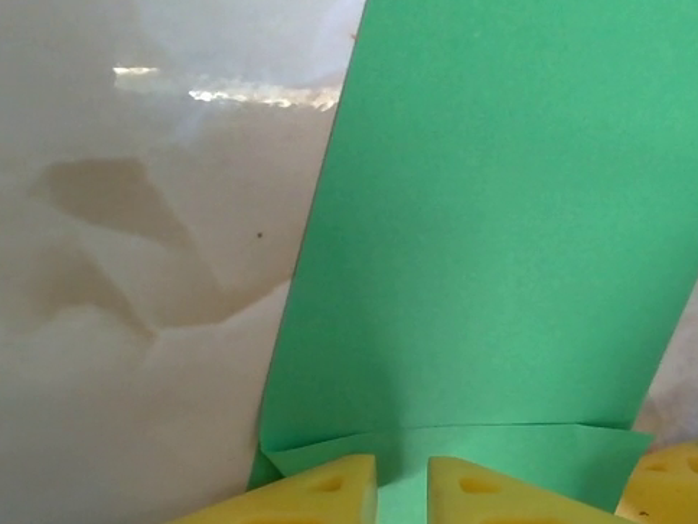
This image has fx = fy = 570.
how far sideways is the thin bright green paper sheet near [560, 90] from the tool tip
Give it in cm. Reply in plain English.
The lateral offset of the thin bright green paper sheet near [560, 90] from the gripper fingertips is 2.4 centimeters to the right.
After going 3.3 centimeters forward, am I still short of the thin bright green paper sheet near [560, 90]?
no
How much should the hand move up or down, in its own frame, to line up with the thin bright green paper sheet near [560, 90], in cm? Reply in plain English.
On the wrist cam picture, the thin bright green paper sheet near [560, 90] is away from where the fingers aim, vertically, by 5.9 centimeters up.
